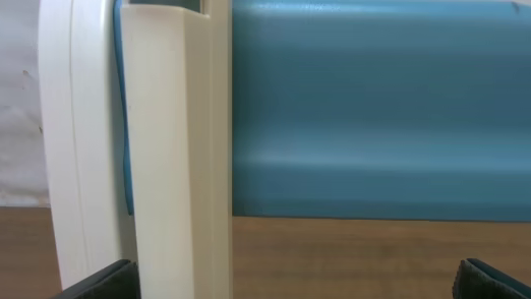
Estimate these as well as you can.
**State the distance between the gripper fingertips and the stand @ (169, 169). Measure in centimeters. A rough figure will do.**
5

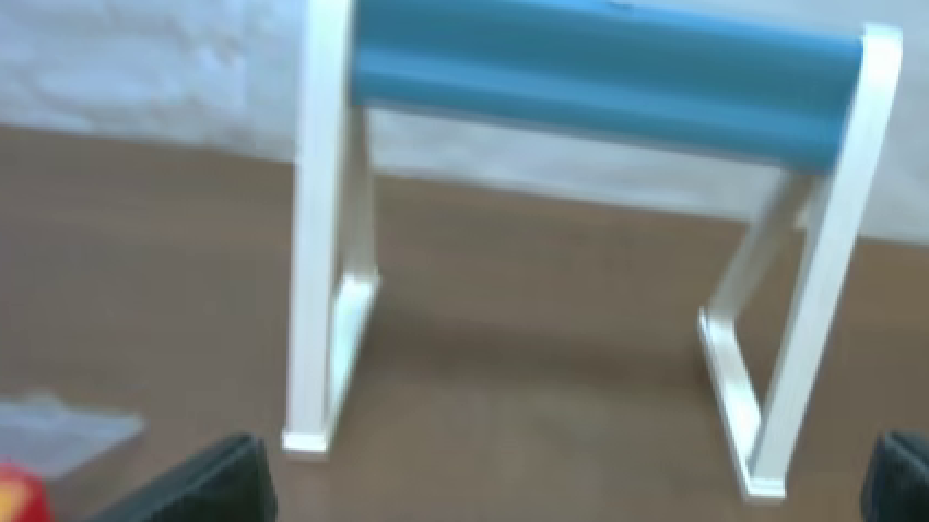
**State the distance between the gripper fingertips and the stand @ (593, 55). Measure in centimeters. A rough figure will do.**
29

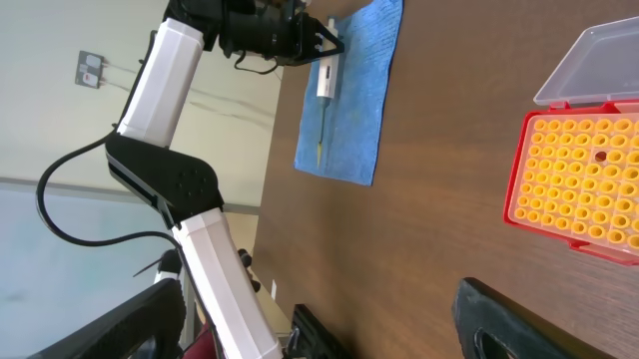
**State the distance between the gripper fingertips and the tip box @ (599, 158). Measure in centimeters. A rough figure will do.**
20

